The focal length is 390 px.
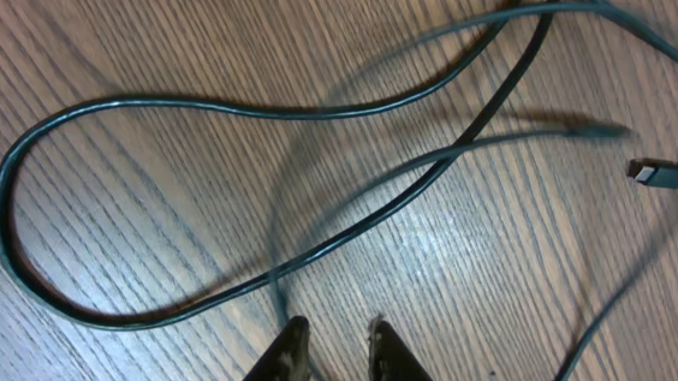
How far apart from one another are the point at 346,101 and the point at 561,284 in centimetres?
15.0

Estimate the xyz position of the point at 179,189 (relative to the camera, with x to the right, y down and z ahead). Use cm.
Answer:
(-7.2, 0.0, 17.8)

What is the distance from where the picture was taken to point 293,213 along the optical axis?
0.185 meters

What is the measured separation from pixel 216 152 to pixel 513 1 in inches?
6.01

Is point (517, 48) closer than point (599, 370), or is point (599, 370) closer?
point (517, 48)

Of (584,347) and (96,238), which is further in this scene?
(584,347)

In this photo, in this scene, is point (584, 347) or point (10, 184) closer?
point (10, 184)

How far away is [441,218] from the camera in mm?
193

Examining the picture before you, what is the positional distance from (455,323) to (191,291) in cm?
13.4

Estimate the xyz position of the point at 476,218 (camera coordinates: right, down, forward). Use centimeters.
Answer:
(6.9, 1.4, 19.5)

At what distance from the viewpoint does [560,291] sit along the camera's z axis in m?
0.206

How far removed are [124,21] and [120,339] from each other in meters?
0.144

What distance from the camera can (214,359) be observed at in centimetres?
19.2

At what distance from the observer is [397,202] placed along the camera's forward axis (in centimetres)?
18.7

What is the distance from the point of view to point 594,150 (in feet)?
0.645

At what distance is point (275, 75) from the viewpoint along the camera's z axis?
6.89 inches

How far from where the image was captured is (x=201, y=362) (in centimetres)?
19.1

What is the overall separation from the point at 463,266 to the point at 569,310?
0.069m

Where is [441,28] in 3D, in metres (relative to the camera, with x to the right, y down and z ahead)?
(0.047, -0.074, 0.180)

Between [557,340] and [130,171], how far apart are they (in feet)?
0.771

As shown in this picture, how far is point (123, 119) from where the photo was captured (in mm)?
171
